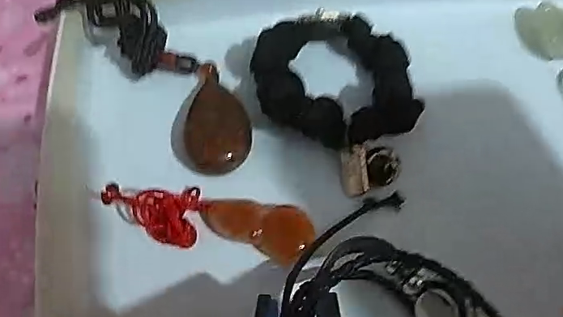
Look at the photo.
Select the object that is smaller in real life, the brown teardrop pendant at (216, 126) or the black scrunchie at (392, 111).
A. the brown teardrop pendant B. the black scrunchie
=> A
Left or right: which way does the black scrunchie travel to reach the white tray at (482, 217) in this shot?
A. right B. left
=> A
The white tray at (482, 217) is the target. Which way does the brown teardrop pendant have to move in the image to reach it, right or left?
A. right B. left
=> A
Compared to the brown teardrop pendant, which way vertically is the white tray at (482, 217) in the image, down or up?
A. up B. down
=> B
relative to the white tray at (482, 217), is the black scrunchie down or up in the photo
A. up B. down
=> A
